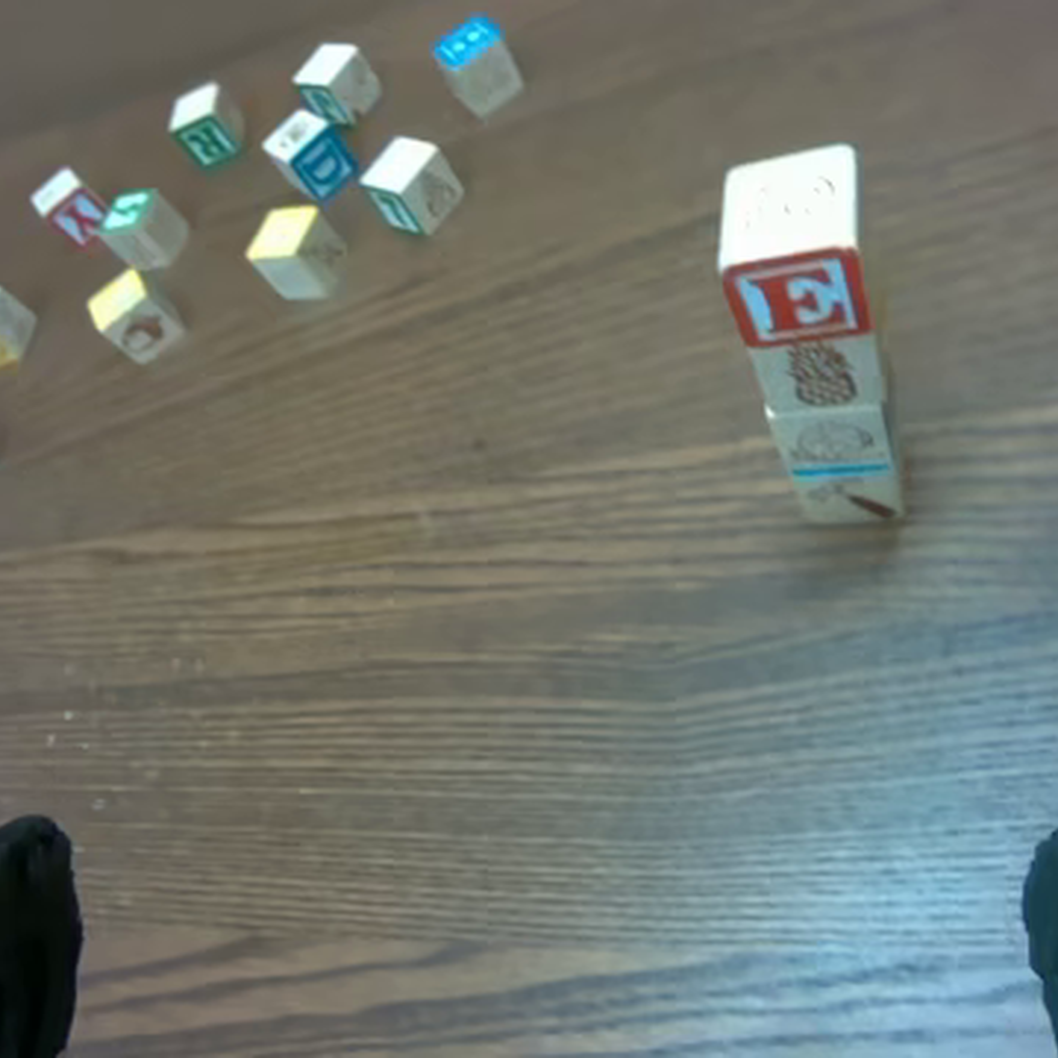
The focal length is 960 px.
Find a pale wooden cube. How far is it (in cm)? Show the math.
Position in the image: (415, 189)
Opposite edges: (383, 155), (445, 217)
Size in the image = √((445 - 383)² + (217 - 155)²) = 88 px
Physical size ≈ 3.9 cm
Depth = focal length · physical size / size in the image = 960 · 3.9 / 88 = 42.5 cm
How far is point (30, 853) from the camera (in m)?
0.089
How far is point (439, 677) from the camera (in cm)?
32.7
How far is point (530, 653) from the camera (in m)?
0.318
